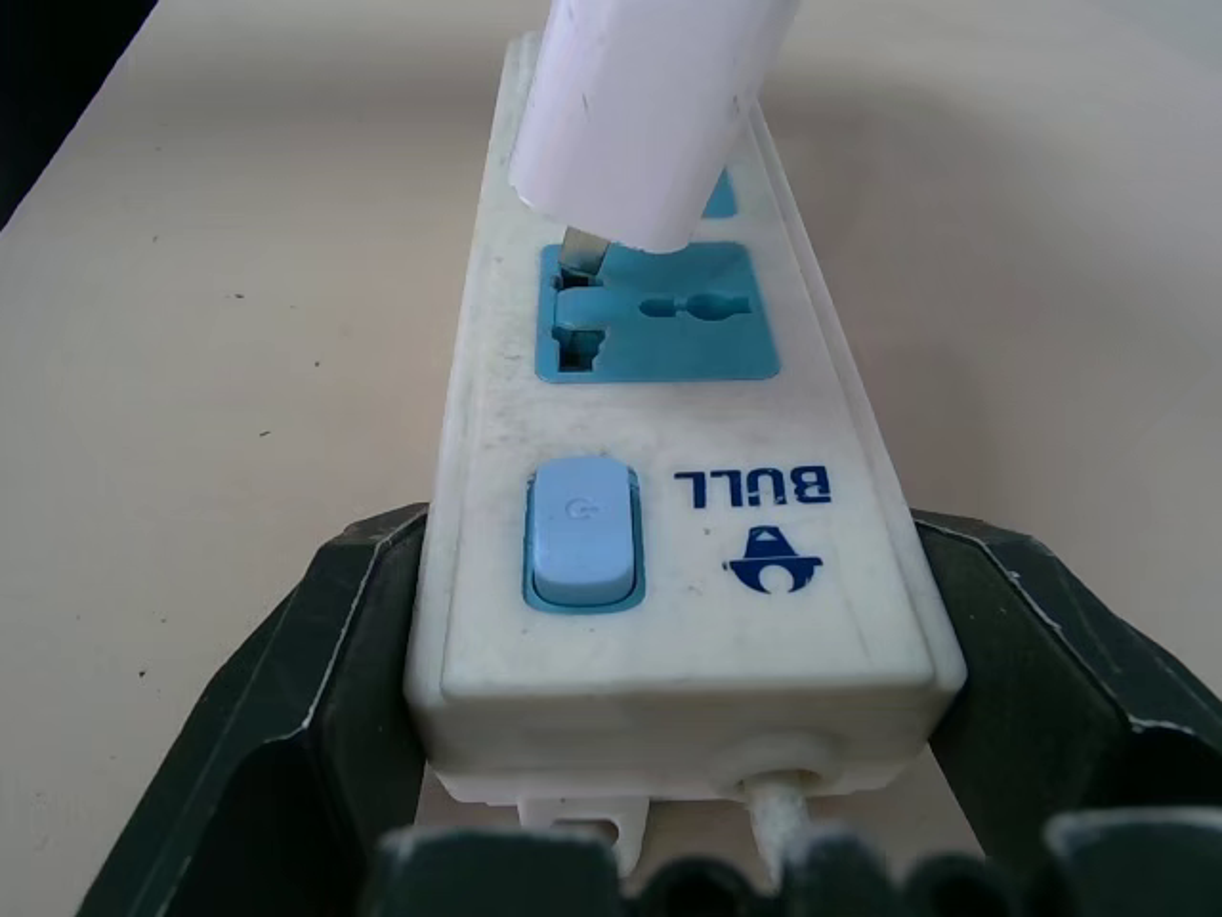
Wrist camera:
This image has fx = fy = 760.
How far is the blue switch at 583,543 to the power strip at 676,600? about 1.1 cm
